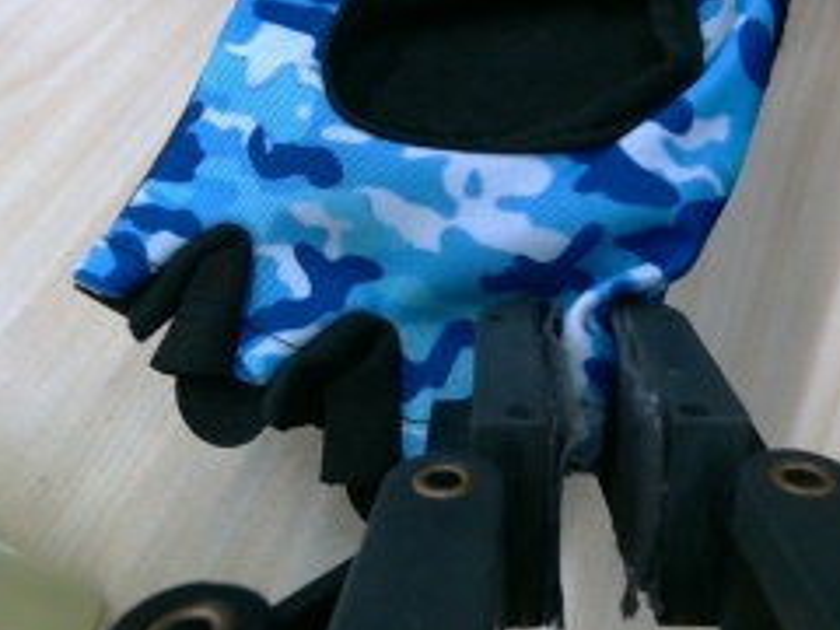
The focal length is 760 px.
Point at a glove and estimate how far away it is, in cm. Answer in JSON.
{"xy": [460, 138], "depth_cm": 9.2}
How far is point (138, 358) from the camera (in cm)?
16.6
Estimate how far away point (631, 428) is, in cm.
8.6
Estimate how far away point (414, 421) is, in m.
0.100
